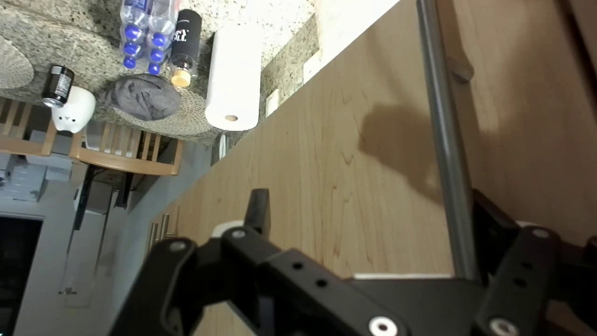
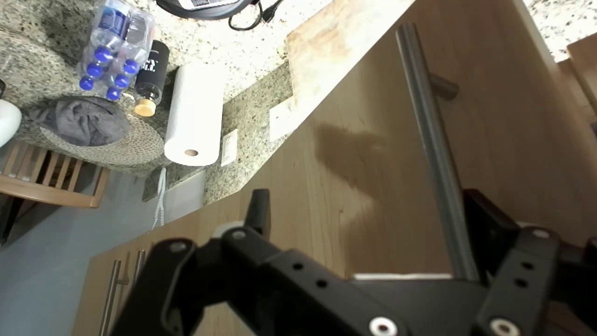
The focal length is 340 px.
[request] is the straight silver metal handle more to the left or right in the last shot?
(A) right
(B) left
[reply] B
